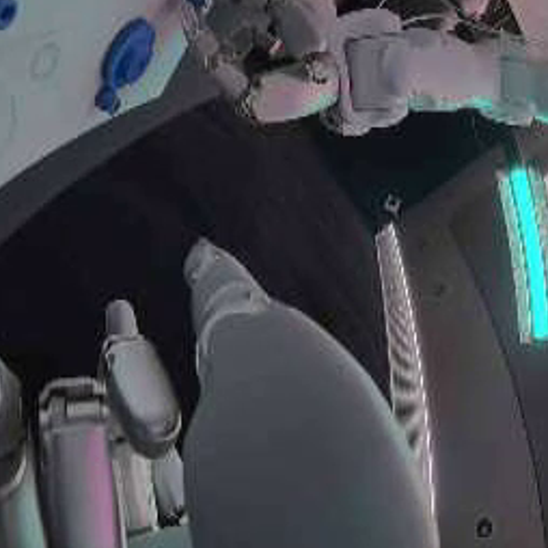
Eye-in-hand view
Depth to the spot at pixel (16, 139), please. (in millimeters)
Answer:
It's about 159 mm away.
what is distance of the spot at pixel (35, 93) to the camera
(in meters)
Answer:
Looks like 0.151 m.
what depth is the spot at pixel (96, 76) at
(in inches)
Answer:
Estimated at 8.3 in.
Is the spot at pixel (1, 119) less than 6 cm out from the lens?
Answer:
no
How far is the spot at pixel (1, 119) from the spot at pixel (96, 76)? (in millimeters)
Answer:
Roughly 98 mm in a straight line.
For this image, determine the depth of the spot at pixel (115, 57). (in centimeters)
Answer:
I'd estimate 20.6 cm.
